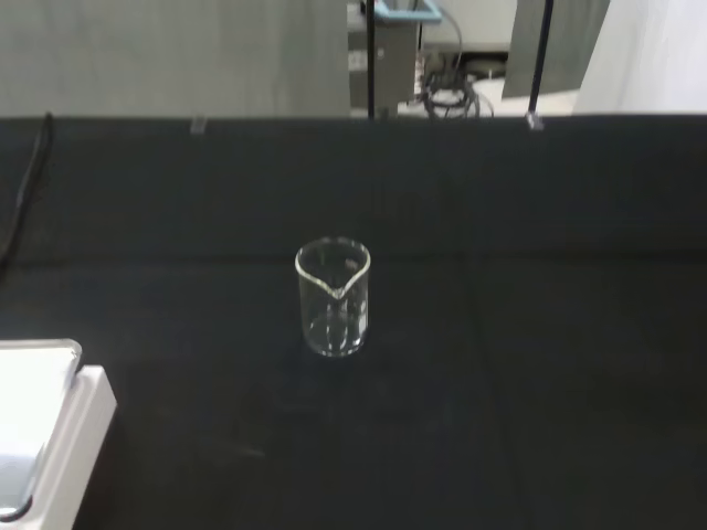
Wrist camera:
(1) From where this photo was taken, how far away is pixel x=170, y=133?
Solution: roughly 974 mm
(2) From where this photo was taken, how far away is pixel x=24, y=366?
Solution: roughly 544 mm
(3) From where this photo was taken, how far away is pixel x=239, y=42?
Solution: roughly 1630 mm
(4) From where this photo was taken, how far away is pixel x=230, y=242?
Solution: roughly 783 mm
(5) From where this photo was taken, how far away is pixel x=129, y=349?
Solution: roughly 654 mm
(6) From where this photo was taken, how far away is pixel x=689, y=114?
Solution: roughly 1032 mm
